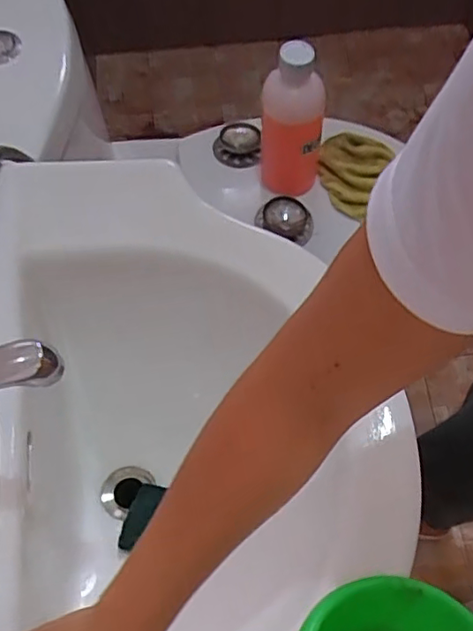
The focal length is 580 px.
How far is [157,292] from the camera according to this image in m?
0.61

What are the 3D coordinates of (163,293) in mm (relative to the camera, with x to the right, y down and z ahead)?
(-71, -18, 613)

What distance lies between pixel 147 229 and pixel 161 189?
0.147ft

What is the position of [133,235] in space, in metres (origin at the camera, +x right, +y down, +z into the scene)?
(-0.096, -0.072, 0.597)

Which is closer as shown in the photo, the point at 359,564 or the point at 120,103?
the point at 359,564

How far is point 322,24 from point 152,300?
4.235 feet

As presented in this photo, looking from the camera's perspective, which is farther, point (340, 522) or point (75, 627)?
point (340, 522)

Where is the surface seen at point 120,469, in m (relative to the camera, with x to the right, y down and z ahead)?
(-0.129, 0.176, 0.650)

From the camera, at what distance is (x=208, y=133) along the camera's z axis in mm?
1129

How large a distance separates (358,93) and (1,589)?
164.6cm

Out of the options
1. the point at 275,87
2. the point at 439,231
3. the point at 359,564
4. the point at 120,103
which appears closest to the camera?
the point at 439,231

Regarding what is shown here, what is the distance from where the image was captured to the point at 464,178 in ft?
0.69

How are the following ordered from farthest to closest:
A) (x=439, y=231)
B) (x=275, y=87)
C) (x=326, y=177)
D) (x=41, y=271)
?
(x=326, y=177), (x=275, y=87), (x=41, y=271), (x=439, y=231)

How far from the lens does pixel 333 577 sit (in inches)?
18.48

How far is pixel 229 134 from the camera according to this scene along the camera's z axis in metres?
1.07

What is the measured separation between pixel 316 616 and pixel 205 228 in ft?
1.32

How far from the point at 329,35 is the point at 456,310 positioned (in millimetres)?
1636

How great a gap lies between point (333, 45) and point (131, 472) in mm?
1438

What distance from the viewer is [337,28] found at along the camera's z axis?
5.589 ft

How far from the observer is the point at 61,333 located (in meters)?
0.61

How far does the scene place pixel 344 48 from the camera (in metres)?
1.69

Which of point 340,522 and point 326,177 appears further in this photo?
point 326,177

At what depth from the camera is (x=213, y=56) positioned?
1799mm
